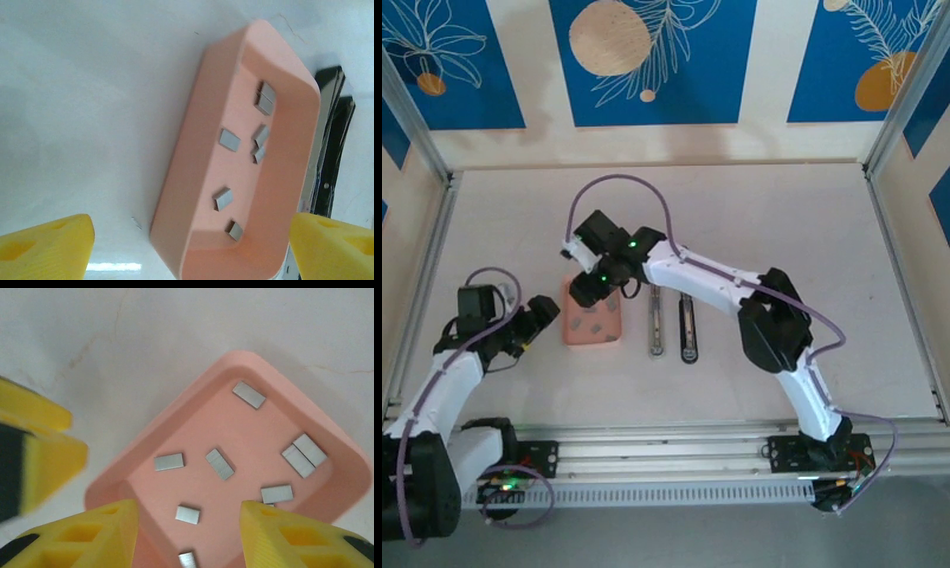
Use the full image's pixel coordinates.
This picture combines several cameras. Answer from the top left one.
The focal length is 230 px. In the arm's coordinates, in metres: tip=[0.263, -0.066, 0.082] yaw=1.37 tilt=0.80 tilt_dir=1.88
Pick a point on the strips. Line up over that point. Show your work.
Strips: pixel (229, 140)
Going straight down, the gripper lands at: (120, 189)
Offset right in the image ≈ 0.095 m
Offset up in the image ≈ 0.024 m
Image right, in the arm's axes = (cos(yaw), sin(yaw)) = (cos(1.37), sin(1.37)) = (0.199, 0.980)
Image up, in the arm's axes = (-sin(yaw), cos(yaw)) = (-0.980, 0.199)
Move = offset right * image right + offset up * image up = 0.095 * (0.199, 0.980) + 0.024 * (-0.980, 0.199) = (-0.005, 0.098) m
New position = tip + move = (0.263, -0.066) + (-0.005, 0.098) = (0.258, 0.032) m
Distance to move = sqrt((-0.005)^2 + 0.098^2) = 0.098 m
Lined up before the move (within 0.02 m)? 0.098 >= 0.02, so no
